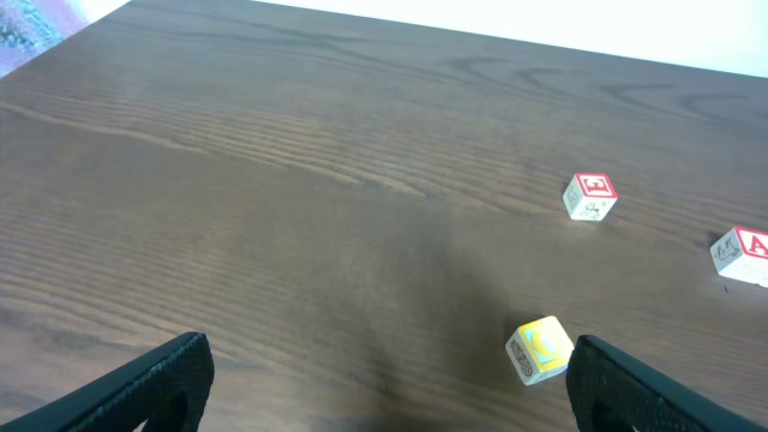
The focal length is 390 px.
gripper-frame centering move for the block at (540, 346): 10 cm to the right and 11 cm down.
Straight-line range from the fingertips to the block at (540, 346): 18 cm.
